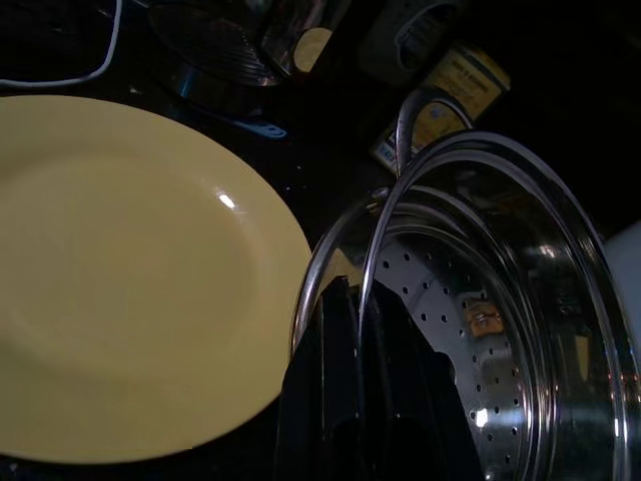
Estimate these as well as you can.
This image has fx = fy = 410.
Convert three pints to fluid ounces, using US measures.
Three US pints are 48 US fluid ounces.
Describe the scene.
A large, empty yellow plate lies on a dark surface, next to a shiny metal steamer pan with a perforated bottom. The dark jaws of a gripper reach in at the pan's rim. Behind them, a white cord, a yellow box and other kitchen items sit in dim light.
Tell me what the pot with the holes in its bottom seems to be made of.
It seems to be made of shiny metal, probably stainless steel.
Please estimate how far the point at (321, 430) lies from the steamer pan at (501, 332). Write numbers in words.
Fifteen centimetres.
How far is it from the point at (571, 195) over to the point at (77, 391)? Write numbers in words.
Twenty-two centimetres.
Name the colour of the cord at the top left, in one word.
White
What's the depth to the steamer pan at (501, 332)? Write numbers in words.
Nineteen centimetres.
